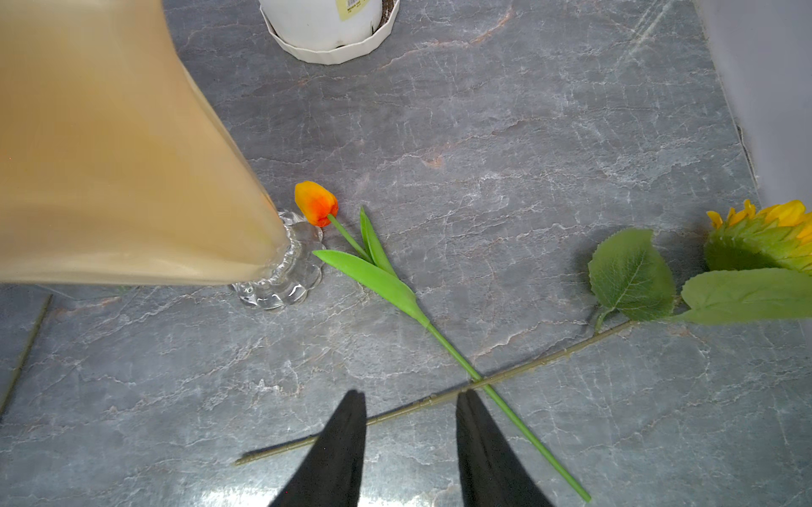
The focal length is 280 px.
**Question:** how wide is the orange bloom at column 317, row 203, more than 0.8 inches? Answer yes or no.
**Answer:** Yes

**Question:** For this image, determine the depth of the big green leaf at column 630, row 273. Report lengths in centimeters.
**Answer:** 24.2 centimeters

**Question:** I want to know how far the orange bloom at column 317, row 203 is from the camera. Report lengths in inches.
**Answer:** 10.0 inches

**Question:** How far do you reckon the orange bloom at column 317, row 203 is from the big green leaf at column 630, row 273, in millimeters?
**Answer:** 276 millimeters

